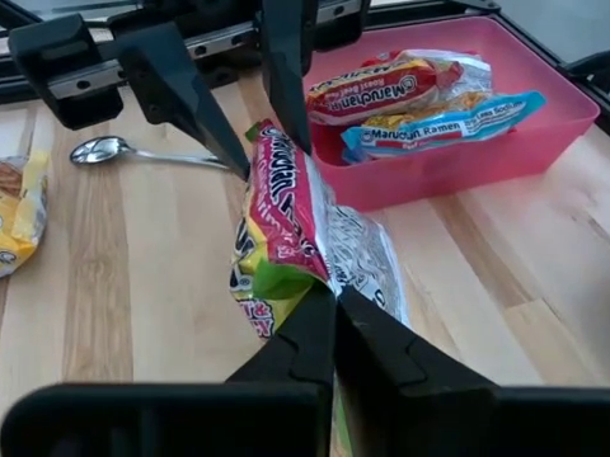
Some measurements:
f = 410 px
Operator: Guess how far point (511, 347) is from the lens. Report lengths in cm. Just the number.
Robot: 29.2
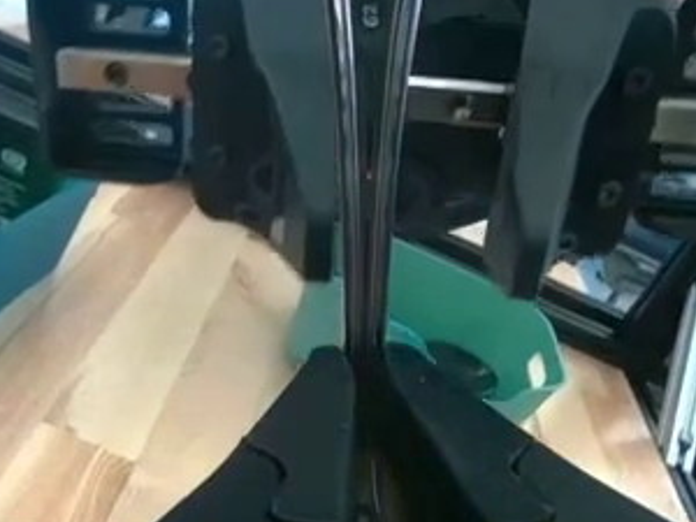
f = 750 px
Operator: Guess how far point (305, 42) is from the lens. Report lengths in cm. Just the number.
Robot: 14.4
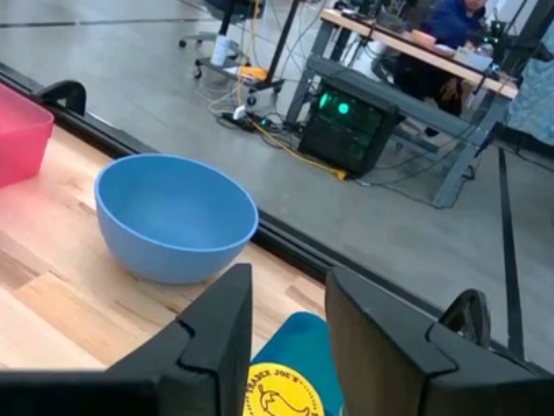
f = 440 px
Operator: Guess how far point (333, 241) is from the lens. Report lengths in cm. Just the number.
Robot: 226.9
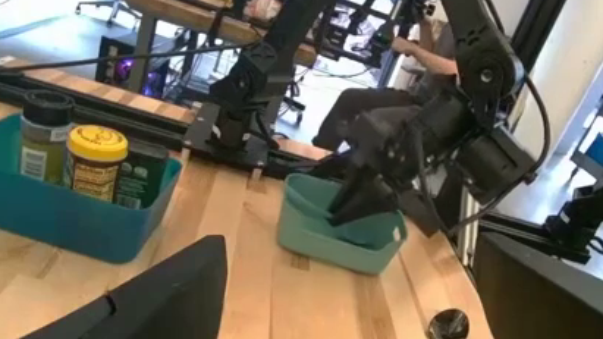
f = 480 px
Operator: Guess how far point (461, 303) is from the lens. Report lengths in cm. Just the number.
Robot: 57.5
